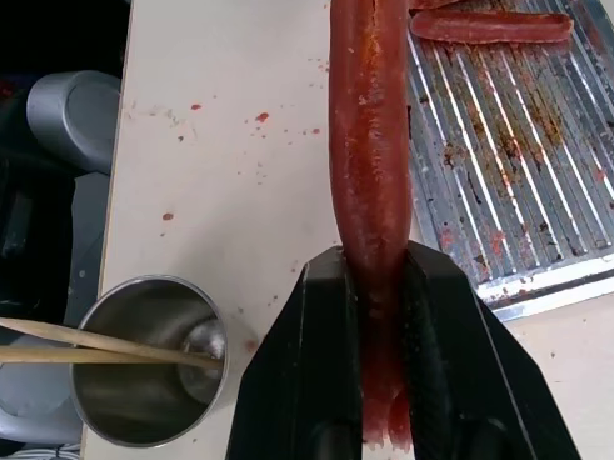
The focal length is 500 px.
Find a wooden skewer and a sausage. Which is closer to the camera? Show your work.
Wooden skewer: at (41, 330), depth ≈ 18.7 cm
Sausage: at (445, 25), depth ≈ 28.7 cm
Compare the depths: 18.7 < 28.7
Closer to the camera: wooden skewer
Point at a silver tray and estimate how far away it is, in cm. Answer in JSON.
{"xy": [553, 186], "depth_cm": 26.4}
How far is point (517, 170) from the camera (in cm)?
26.9
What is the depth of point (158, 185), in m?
0.309
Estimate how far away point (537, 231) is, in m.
0.258
